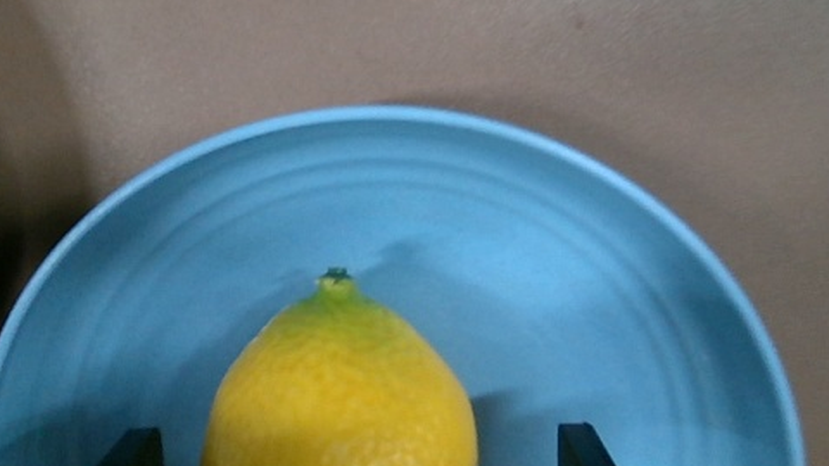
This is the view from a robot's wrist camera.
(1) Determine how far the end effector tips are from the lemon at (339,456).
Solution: I'd put it at 4.6 centimetres.
